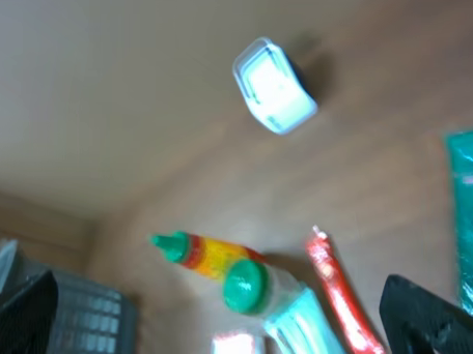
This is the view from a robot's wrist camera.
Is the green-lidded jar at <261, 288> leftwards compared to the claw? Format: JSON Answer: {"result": false}
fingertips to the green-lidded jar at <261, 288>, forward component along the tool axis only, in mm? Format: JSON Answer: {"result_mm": 223}
